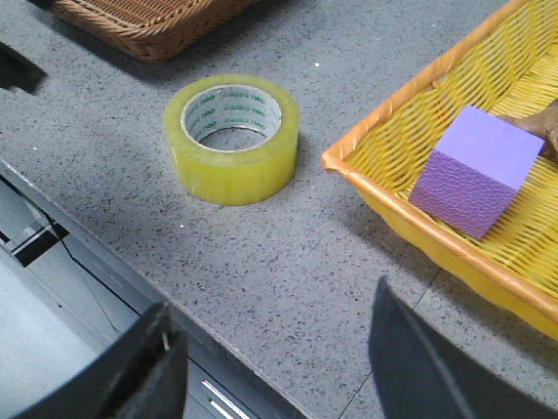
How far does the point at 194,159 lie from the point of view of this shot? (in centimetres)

36.0 centimetres.

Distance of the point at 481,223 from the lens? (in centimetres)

34.6 centimetres.

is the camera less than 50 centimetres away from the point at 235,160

Yes.

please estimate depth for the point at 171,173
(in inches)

16.3 inches.

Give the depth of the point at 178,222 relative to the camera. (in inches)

15.1 inches.

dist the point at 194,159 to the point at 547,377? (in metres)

0.279 metres.

